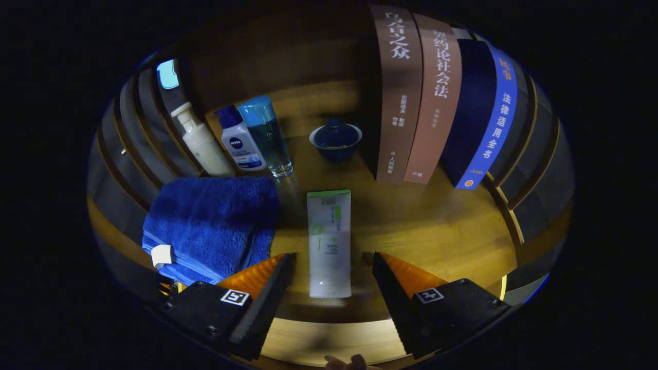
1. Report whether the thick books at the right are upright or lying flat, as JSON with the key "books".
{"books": "upright"}
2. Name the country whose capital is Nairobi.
Kenya
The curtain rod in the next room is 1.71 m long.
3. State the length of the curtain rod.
1.71 m
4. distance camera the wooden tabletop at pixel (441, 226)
~16.7 centimetres.
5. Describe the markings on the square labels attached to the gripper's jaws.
Black-and-white marker patterns
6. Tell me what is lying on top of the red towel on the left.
The towel on the left is blue, not red, and it has a small white tag or patch at its edge.
